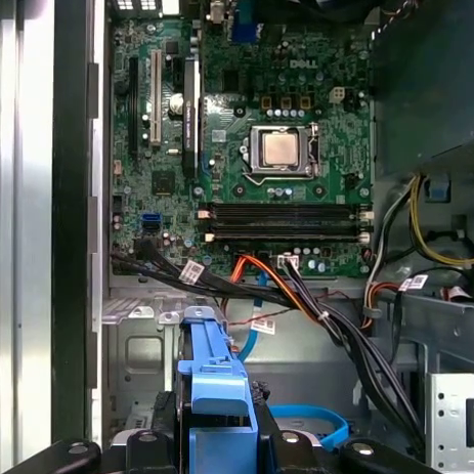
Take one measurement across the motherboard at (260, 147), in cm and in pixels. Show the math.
Real span ≈ 24.2 cm
Edge pixels: (114, 144), (371, 151)
Span in the image = sqrt((371 - 114)^2 + (151 - 144)^2) = 257 px
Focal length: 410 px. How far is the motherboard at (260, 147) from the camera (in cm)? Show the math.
Depth = focal length * real span / span in the image = 410 * 24.2 / 257 = 38.6 cm
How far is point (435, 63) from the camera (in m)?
0.30
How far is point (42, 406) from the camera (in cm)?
39.3
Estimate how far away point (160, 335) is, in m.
0.39
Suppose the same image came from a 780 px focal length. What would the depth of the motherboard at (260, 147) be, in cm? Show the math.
Depth = focal length * real span / span in the image = 780 * 24.2 / 257 = 73.4 cm
